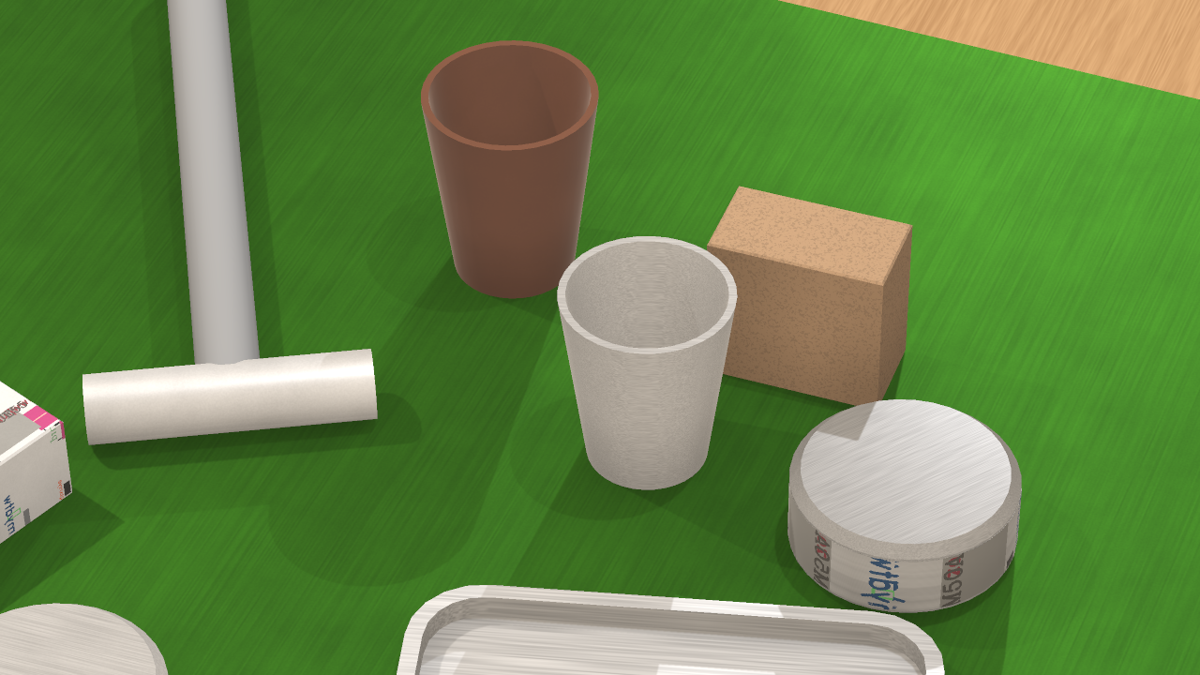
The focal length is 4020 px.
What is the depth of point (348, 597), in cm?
147.2
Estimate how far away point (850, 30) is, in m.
1.73
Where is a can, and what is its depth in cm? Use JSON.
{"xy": [904, 505], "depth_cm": 145.5}
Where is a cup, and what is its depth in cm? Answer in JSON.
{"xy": [511, 160], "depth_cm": 153.7}
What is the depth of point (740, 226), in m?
1.53
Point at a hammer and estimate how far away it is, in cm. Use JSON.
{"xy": [220, 285], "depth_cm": 156.5}
